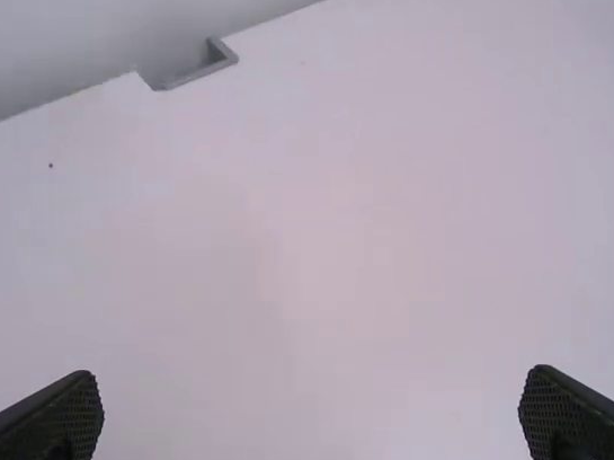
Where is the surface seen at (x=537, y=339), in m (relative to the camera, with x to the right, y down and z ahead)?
(0.114, 0.054, 0.214)

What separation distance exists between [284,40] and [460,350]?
0.257m

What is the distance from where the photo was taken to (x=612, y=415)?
68 millimetres

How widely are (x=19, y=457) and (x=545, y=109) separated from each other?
34.6 cm

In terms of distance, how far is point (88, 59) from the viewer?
0.303 metres

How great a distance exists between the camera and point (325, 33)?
1.133ft

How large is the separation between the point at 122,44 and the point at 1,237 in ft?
0.527

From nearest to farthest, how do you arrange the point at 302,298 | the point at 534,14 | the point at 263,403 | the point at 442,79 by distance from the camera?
1. the point at 263,403
2. the point at 302,298
3. the point at 442,79
4. the point at 534,14

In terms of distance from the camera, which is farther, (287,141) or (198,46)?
(198,46)

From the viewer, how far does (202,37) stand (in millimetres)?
343

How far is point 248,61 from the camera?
0.320m

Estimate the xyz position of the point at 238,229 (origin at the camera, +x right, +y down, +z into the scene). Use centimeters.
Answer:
(-3.7, 0.0, 23.8)

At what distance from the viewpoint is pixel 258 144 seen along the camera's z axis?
274 mm

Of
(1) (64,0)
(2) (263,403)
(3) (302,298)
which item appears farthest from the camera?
(1) (64,0)

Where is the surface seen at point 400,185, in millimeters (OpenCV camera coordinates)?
(56, -27, 263)

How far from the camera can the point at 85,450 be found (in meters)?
0.088

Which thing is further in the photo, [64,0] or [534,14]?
[534,14]

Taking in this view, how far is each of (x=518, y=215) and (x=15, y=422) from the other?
25.5cm

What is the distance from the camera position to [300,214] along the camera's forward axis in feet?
0.808

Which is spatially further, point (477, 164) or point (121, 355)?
point (477, 164)

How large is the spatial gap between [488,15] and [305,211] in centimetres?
26.7

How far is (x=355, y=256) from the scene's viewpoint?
0.766 ft

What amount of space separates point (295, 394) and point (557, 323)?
0.137 meters
